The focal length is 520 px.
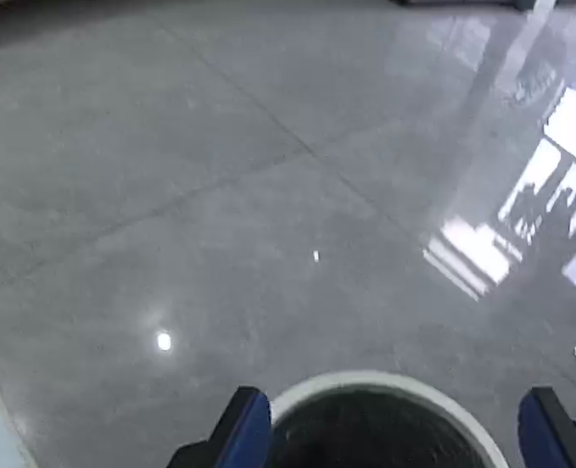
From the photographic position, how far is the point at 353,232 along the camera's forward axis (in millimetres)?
970

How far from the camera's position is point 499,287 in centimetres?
94.5

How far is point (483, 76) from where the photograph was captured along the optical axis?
5.299ft

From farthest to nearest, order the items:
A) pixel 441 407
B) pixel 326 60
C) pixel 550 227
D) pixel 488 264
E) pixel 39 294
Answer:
pixel 326 60, pixel 550 227, pixel 488 264, pixel 39 294, pixel 441 407

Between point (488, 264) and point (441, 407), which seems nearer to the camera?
point (441, 407)

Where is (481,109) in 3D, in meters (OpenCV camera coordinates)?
(0.561, -0.376, 1.441)

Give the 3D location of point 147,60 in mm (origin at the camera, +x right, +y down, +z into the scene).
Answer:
(-375, -440, 1259)

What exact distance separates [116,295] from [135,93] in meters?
0.565

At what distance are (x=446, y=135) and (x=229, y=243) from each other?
69.6 centimetres

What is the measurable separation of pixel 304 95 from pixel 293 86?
0.150ft

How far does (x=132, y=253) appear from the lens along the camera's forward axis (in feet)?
2.762

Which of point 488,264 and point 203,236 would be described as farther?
point 488,264

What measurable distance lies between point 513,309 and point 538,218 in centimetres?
32.6

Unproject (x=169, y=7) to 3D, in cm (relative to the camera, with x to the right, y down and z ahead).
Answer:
(-39.7, -70.2, 150.2)

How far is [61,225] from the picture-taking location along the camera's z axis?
0.852 m

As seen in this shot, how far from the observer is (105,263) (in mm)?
817

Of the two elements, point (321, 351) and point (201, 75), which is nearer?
point (321, 351)

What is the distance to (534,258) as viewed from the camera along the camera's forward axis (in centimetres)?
102.8

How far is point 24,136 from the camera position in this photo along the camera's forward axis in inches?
39.00

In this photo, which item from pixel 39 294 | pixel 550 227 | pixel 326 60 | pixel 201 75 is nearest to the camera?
pixel 39 294

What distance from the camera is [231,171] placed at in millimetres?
1023

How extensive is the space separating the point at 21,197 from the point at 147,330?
14.79 inches

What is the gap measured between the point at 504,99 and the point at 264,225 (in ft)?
3.374
